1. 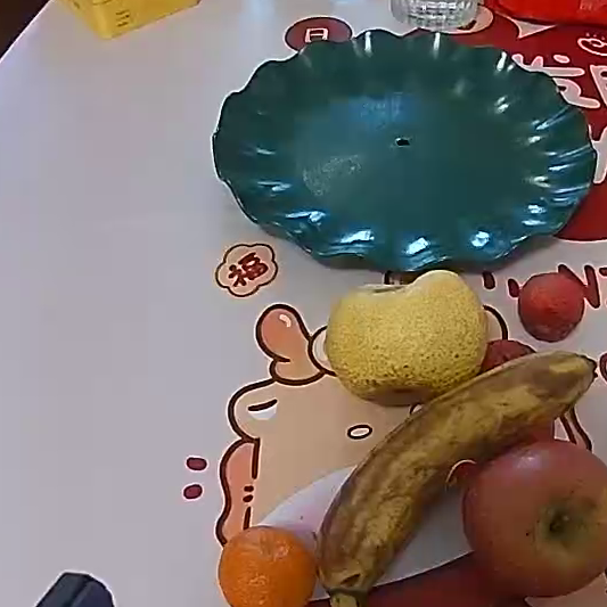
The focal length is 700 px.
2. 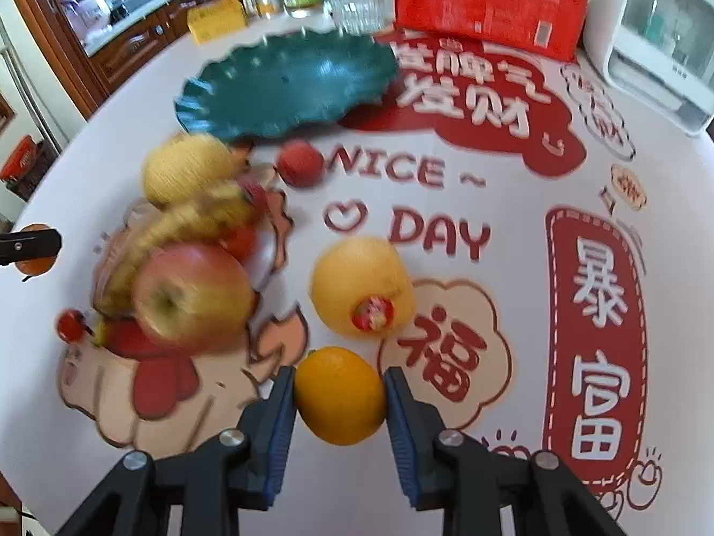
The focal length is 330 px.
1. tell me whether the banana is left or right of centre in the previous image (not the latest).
Right
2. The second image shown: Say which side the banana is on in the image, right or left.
Left
